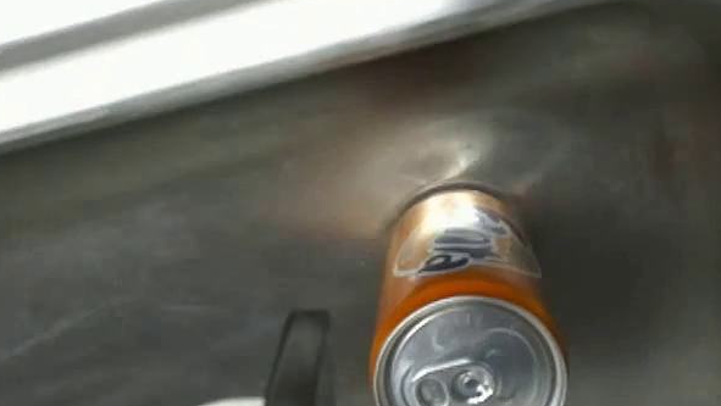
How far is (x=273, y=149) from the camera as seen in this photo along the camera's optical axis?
12.49 inches

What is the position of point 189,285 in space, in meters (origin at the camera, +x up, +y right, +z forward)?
(-0.031, -0.063, 0.334)

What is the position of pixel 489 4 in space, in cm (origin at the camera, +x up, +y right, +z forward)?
(4.2, 2.7, 19.0)

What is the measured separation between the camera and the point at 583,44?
0.298m

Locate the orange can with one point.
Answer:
(467, 261)

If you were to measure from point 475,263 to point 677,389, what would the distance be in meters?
0.131

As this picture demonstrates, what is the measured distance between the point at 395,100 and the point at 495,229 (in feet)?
0.194

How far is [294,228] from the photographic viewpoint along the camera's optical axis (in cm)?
32.6

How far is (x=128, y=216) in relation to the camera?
12.88 inches

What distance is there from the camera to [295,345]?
0.462ft

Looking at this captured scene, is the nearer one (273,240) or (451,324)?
(451,324)

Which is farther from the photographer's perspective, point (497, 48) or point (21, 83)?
point (497, 48)

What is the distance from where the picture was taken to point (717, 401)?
1.086ft

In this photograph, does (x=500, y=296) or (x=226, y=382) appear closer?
(x=500, y=296)

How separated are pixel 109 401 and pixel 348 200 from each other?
12.5 centimetres

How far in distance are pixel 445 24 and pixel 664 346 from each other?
7.45 inches

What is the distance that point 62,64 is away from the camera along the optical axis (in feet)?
0.662

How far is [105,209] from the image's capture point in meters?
0.327
